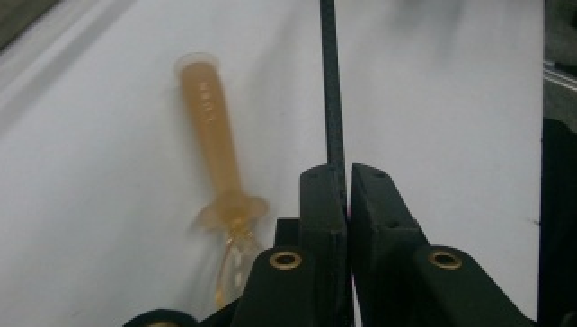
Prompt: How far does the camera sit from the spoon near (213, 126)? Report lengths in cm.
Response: 16.7 cm

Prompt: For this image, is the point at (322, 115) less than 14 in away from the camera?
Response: yes

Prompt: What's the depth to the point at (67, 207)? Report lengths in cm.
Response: 15.6 cm

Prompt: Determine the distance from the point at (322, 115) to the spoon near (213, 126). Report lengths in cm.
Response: 5.6 cm

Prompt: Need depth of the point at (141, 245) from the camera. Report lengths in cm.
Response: 15.1 cm

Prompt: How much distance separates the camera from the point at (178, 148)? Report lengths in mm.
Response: 175 mm

